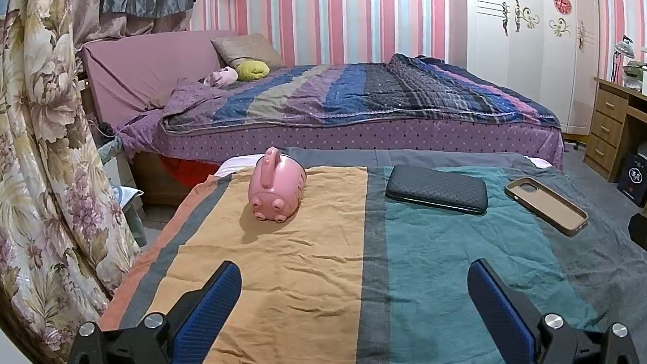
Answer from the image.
(1) Which is it in the photo: is the pink piggy bank to the left or to the right of the tan phone case located at x=546, y=206?
Solution: left
(2) Is the tan phone case located at x=546, y=206 sitting left or right of the striped cloth located at x=308, y=259 in the photo?
Solution: right
(3) Someone wants to drag the black textured case located at x=437, y=194 to the striped cloth located at x=308, y=259. Do they drag it right or left in the picture?
Solution: left
(4) In image coordinates, must the black textured case located at x=437, y=194 move up or down to reach the striped cloth located at x=308, y=259?
Solution: down
(5) Is a finger opening of 2 inches wide enough for the pink piggy bank? Yes or no?
Solution: no
